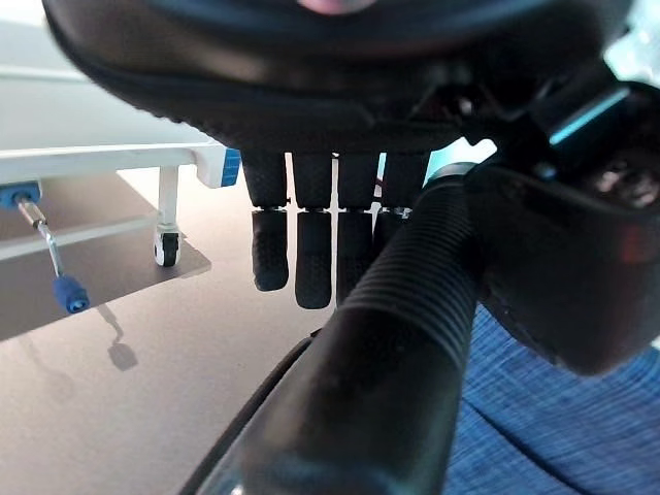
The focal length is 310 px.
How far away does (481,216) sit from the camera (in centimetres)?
7.0

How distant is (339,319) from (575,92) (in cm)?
6.4

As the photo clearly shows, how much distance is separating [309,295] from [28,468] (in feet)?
1.888

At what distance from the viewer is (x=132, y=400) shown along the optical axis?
52.3 centimetres

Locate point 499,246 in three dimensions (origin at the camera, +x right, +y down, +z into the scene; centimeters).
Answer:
(3.4, -0.3, 7.0)

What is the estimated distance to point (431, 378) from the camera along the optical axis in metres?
0.065

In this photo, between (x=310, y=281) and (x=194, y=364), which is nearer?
(x=310, y=281)

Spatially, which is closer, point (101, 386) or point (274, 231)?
point (274, 231)

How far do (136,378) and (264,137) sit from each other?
634 millimetres

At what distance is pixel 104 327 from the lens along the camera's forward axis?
0.591m

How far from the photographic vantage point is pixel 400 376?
0.063 meters

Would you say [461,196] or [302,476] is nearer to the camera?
[302,476]

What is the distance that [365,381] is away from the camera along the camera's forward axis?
2.41 inches

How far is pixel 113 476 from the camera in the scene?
44.6cm

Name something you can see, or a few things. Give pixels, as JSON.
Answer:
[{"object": "ribbed push handle", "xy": [402, 299]}]

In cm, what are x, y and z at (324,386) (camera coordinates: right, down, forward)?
(-0.4, 2.5, 6.0)

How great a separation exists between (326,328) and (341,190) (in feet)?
0.203

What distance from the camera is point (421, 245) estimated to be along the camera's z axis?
9.1 cm
